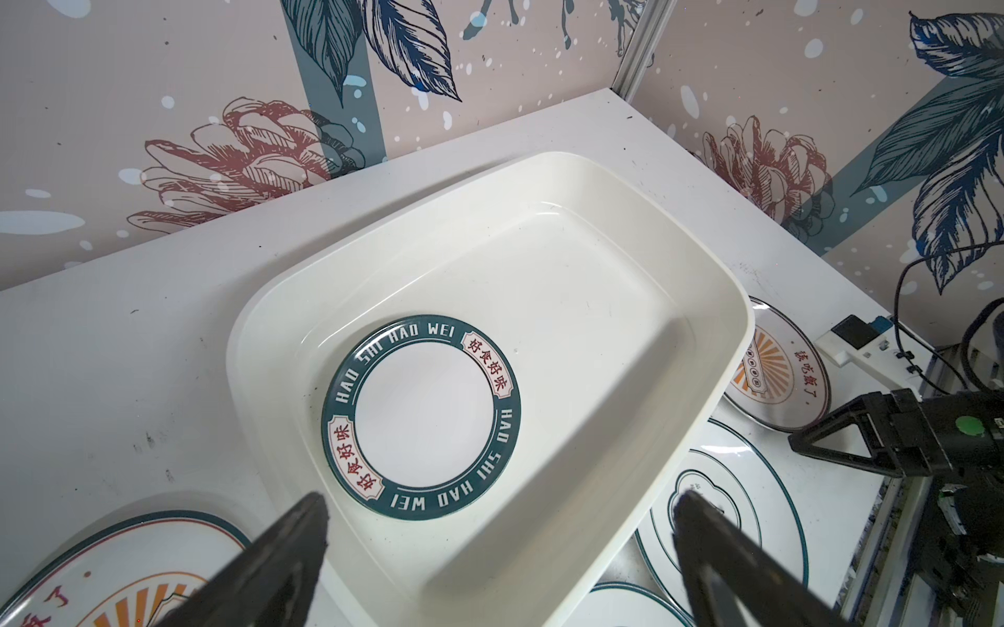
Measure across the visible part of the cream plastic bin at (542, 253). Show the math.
True span ≈ 33.3 cm
Edge pixels: (403, 209), (604, 566)
Apparent span = √((604 − 403)² + (566 − 209)²) = 410 px
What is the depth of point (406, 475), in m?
0.312
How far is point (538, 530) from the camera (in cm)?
31.7
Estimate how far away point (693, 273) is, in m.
0.434
